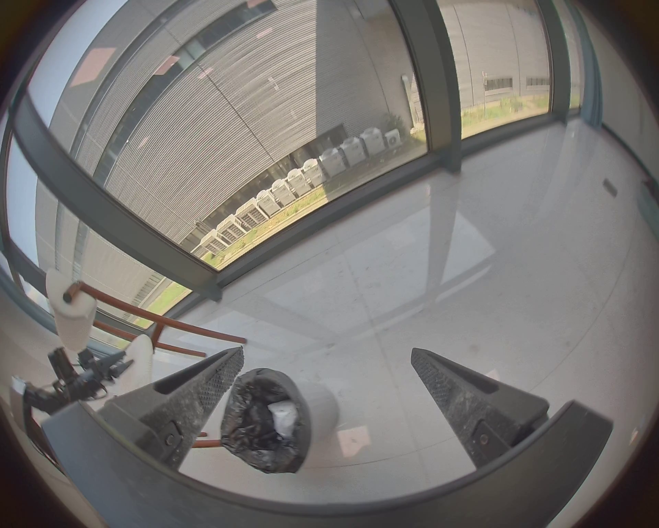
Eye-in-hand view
What depth would a depth sensor at the camera report for the point at (458, 179)? Use a full sentence.

The point at (458, 179) lies at roughly 65.5 centimeters from the camera.

Length of the straight line joining the point at (324, 402) and the point at (171, 232)? Use a full sentence.

The distance of the point at (324, 402) from the point at (171, 232) is about 100.3 centimeters.

How far does the point at (452, 278) lie from the point of view of this shot? Use a full sentence.

The depth of the point at (452, 278) is 50.2 centimeters.

Tell me which of the point at (324, 402) and the point at (171, 232) sits nearer to the lens. Use a full sentence.

In this photo, of the point at (324, 402) and the point at (171, 232), the one closer to the camera is the point at (324, 402).

From this vantage point, how far off is the point at (230, 157)? Use a full sentence.

From the lens, the point at (230, 157) is about 57.0 centimeters away.

Find the depth of the point at (273, 365). Use a full sentence.

The point at (273, 365) appears at a camera distance of 60.6 centimeters.

What's the camera's distance to the point at (345, 326)? Use a full sentence.

From the viewpoint of this photo, the point at (345, 326) is 58.1 centimeters away.

Give the 3D distance separating the point at (458, 179) and the point at (230, 157). Use a full sentence.

The distance of the point at (458, 179) from the point at (230, 157) is about 97.9 centimeters.

